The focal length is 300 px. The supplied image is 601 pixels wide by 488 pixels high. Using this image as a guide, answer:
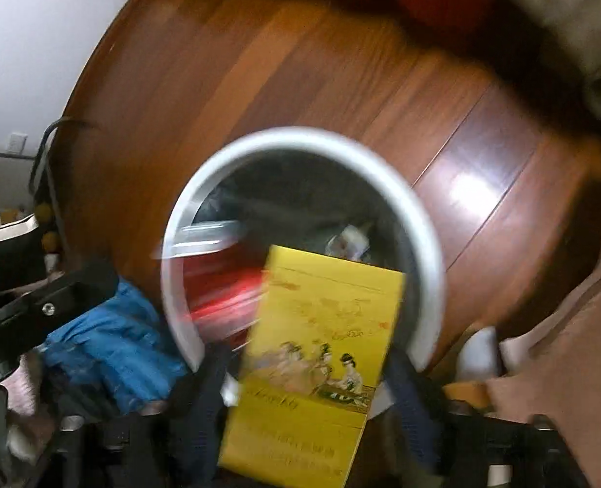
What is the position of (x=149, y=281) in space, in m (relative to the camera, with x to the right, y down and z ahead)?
(-0.386, 0.091, 0.699)

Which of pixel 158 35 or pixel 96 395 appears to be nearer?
pixel 96 395

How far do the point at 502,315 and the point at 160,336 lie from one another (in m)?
0.649

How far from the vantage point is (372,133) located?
1.538 feet

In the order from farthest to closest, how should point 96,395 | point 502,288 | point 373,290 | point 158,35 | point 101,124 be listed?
1. point 101,124
2. point 158,35
3. point 96,395
4. point 502,288
5. point 373,290

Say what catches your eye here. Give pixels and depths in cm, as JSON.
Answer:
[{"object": "yellow printed box", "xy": [313, 378], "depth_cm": 11.4}]

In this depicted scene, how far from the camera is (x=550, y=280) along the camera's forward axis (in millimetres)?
343

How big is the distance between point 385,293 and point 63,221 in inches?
53.77

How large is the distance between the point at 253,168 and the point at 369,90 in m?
0.336

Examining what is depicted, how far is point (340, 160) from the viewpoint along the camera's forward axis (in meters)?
0.205

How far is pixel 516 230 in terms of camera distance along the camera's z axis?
1.216ft

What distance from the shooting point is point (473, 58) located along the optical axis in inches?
15.18

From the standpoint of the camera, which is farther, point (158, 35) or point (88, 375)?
point (158, 35)

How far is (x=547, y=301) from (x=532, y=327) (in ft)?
0.153

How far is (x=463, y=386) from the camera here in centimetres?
22.9

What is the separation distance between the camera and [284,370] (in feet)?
0.384

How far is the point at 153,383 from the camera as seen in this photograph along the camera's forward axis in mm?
497

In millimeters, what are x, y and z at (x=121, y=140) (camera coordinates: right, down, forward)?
(-556, -336, 782)
